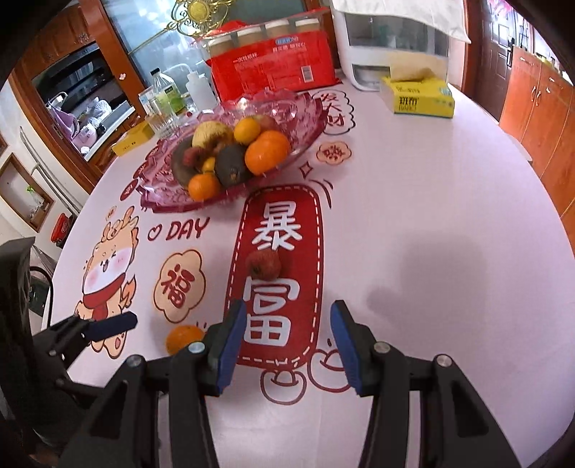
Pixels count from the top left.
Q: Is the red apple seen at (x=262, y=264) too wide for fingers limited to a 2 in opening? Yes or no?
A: no
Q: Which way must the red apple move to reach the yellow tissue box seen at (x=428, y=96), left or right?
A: right
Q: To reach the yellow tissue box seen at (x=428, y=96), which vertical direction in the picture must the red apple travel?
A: up
